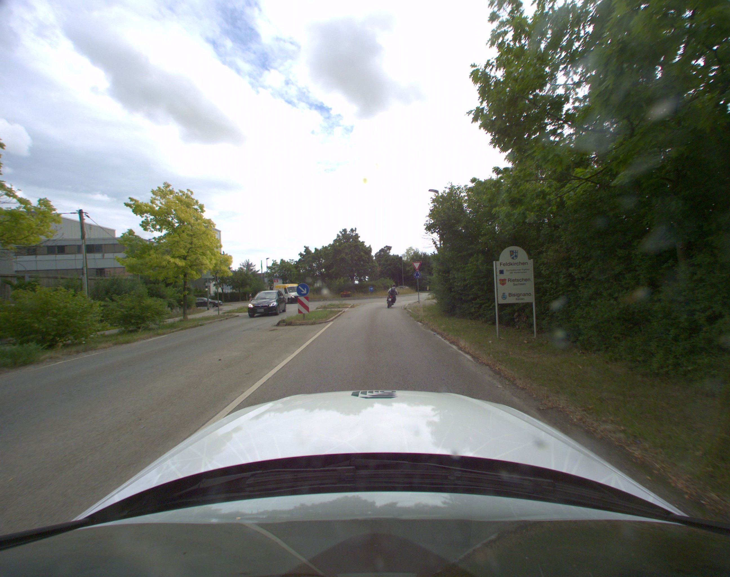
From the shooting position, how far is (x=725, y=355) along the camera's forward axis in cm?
351

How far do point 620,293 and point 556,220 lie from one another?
2.02 meters

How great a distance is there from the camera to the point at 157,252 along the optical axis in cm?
1355

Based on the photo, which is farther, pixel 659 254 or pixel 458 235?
pixel 458 235

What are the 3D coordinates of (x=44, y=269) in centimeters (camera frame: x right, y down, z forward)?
(-5906, -306, 4957)

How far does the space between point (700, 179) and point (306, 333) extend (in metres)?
9.20

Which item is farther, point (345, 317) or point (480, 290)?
point (345, 317)

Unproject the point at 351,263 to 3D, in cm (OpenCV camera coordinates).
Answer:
(-245, -298, 3519)

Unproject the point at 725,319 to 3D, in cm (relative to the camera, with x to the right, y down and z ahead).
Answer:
(441, 41, 339)

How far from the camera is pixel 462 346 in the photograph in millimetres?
6837

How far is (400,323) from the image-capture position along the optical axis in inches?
462

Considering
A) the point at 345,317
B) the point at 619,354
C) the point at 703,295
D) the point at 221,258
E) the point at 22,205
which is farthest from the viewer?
the point at 221,258

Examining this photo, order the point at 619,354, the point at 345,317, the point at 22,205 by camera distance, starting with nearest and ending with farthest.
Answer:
1. the point at 619,354
2. the point at 22,205
3. the point at 345,317

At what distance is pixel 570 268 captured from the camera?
6.99 metres

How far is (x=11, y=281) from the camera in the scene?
13915mm

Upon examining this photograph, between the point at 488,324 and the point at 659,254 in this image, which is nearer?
the point at 659,254

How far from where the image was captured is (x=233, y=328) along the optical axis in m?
12.2

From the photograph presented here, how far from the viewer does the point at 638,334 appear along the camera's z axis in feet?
15.7

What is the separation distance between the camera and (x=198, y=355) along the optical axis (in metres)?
6.75

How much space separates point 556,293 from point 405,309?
11.0 metres

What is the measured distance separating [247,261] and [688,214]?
58497 millimetres

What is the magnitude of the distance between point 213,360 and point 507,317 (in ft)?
29.4

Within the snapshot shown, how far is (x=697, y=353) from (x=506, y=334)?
412cm
